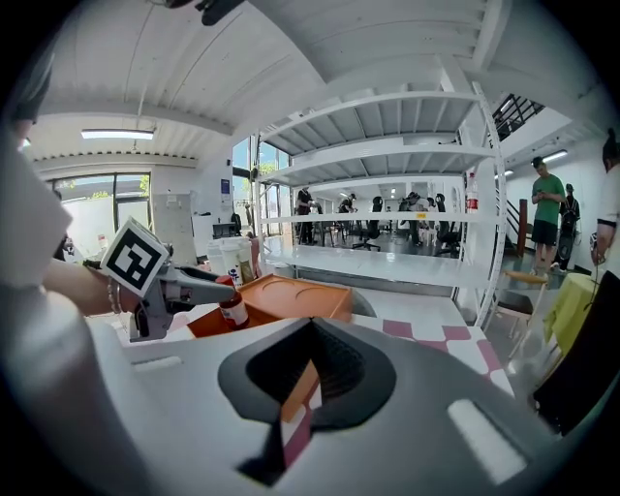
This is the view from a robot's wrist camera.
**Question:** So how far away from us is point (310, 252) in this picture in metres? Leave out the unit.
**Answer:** 1.53

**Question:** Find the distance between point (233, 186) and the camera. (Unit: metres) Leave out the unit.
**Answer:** 4.27

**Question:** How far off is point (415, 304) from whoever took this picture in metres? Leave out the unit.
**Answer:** 1.21

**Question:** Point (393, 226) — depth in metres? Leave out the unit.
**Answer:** 5.05

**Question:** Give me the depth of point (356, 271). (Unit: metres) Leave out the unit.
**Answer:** 0.96

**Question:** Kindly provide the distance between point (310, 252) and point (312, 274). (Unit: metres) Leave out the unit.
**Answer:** 0.47

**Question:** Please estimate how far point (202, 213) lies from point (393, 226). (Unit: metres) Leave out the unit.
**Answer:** 6.26

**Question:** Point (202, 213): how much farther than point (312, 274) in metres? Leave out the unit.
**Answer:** 1.49

